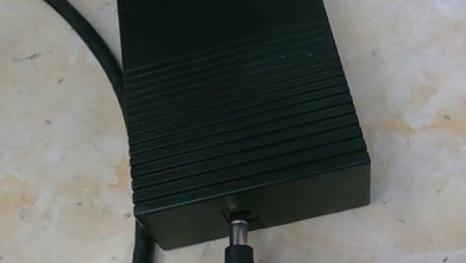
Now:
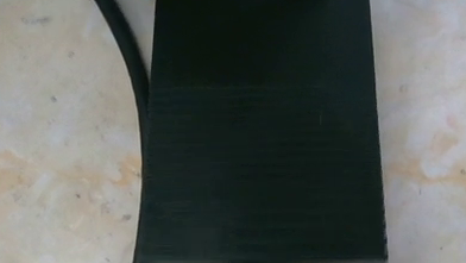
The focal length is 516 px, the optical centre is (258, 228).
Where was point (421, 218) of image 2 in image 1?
[413, 167]
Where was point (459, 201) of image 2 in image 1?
[448, 145]
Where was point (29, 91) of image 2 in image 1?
[25, 119]
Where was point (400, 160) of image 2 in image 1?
[383, 117]
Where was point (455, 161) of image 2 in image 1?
[438, 108]
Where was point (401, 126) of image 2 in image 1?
[378, 87]
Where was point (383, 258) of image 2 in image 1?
[374, 196]
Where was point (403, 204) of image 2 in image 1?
[393, 156]
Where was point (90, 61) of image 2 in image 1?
[79, 83]
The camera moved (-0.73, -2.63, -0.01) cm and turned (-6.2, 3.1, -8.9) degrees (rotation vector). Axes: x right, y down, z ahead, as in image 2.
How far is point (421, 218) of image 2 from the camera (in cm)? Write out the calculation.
Match in image 1: (413, 167)
Lens distortion: small
With the camera's turn undone = (413, 167) rotated by (6.2, -3.1, 8.9) degrees = (397, 134)
Parallax in y = 134 − 218 = -84 px
Pixels from centre = 134 − 228 = -94 px
Depth = (focal length × move down − pixels from centre × move ahead) ÷ parallax = (516 × (-2.63) − (-94) × (-0.01)) ÷ (-84) = (-1357.08 − 0.94) ÷ (-84) = -1358.02 ÷ (-84) = 16.2 cm
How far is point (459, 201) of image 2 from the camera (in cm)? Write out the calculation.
Match in image 1: (448, 145)
Lens distortion: small
With the camera's turn undone = (448, 145) rotated by (6.2, -3.1, 8.9) degrees = (435, 117)
Parallax in y = 117 − 201 = -84 px
Pixels from centre = 117 − 228 = -111 px
Depth = (focal length × move down − pixels from centre × move ahead) ÷ parallax = (516 × (-2.63) − (-111) × (-0.01)) ÷ (-84) = (-1357.08 − 1.11) ÷ (-84) = -1358.19 ÷ (-84) = 16.2 cm
